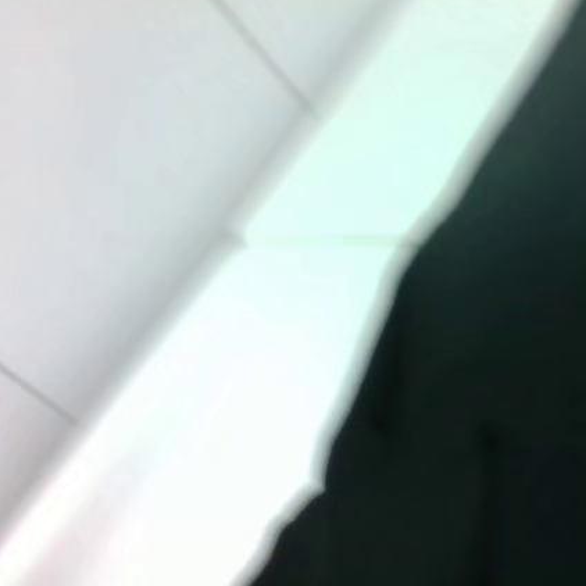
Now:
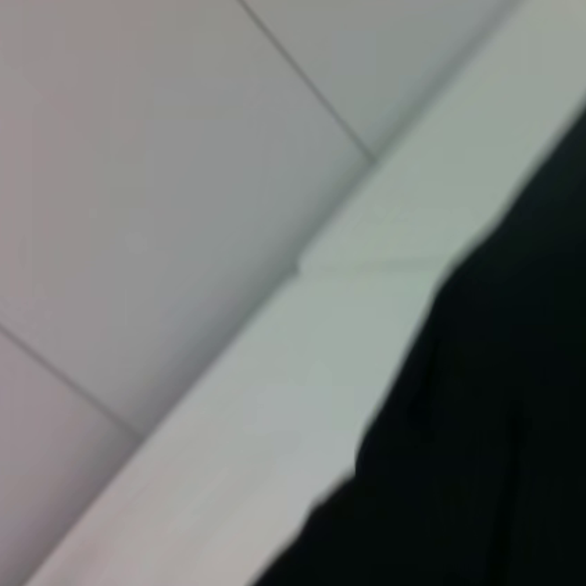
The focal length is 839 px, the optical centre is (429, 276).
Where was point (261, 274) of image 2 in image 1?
[192, 240]
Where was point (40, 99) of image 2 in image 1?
out of view
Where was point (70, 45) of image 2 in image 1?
out of view
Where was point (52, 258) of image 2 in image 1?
out of view
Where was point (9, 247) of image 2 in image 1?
out of view
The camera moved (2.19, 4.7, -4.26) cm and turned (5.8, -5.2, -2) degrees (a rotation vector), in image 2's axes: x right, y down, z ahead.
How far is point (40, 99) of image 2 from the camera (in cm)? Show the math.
In image 1: out of view, so can't triangulate
Depth by eye: about 77.8 cm
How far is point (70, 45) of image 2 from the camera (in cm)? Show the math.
In image 1: out of view, so can't triangulate
Depth by eye: about 78.9 cm
